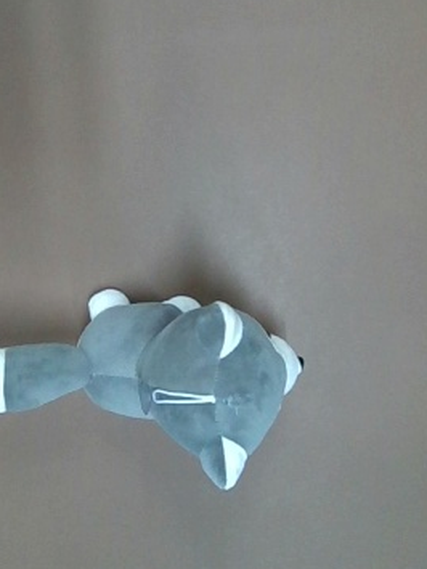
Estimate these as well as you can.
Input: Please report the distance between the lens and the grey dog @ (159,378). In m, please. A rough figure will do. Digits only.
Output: 0.49
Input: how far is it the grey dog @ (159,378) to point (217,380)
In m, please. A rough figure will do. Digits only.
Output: 0.05
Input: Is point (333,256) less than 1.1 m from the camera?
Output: yes
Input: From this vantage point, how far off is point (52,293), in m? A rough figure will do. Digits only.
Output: 0.61
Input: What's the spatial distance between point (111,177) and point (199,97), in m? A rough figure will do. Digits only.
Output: 0.12
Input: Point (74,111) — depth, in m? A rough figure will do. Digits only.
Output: 0.58
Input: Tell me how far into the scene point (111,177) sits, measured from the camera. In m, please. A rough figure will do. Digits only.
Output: 0.59
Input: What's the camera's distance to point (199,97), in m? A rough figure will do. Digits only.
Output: 0.59
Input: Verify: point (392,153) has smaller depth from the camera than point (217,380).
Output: no
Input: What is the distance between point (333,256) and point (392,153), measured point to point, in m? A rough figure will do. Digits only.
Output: 0.11
